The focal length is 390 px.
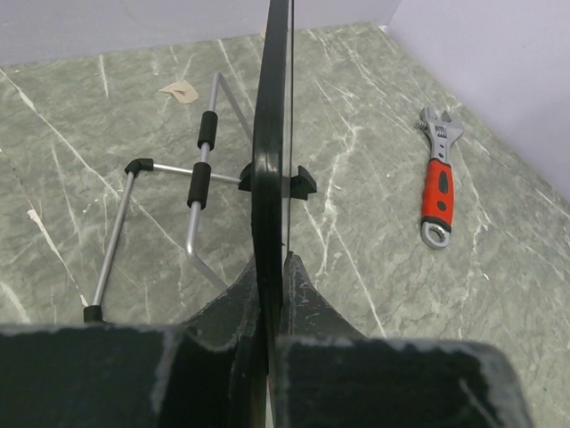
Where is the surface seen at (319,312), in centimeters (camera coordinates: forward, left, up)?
(8.7, -0.8, -2.2)

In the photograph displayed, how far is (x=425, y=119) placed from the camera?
0.524 m

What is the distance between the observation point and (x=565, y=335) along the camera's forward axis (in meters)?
0.392

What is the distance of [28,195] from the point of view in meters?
0.300

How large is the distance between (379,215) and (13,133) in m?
0.345

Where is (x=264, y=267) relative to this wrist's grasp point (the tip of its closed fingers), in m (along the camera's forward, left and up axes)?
(-0.062, 0.003, 0.006)

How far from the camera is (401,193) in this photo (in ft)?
1.441

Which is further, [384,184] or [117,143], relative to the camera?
[384,184]

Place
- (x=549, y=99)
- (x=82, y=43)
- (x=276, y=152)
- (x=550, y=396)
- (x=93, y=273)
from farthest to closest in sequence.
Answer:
(x=549, y=99) > (x=82, y=43) > (x=550, y=396) > (x=93, y=273) > (x=276, y=152)

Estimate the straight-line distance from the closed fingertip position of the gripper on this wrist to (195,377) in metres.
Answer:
0.106

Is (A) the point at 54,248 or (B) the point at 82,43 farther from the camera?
(B) the point at 82,43

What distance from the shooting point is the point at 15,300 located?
0.255m

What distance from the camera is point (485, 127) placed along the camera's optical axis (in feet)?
1.954

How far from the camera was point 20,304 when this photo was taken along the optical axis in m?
0.255

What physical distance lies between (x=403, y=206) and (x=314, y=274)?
15.2 cm

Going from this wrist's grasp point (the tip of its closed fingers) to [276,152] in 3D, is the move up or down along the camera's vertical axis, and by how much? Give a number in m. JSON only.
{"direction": "up", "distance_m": 0.031}

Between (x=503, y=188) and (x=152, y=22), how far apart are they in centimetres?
48.4

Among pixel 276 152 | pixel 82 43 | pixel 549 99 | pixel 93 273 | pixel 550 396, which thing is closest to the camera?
pixel 276 152

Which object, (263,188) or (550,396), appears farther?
(550,396)

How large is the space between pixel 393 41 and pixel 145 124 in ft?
1.579

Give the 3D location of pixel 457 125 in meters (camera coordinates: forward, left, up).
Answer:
(0.539, -0.246, 0.126)

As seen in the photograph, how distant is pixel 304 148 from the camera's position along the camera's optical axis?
429 mm

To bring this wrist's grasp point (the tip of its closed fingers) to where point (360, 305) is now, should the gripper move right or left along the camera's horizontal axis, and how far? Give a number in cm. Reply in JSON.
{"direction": "right", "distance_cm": 6.8}

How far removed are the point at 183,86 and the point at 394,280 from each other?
302 mm

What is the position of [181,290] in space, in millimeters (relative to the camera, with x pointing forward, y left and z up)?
(294, 79, -58)

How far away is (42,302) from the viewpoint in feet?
0.852

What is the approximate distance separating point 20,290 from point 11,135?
14.2cm
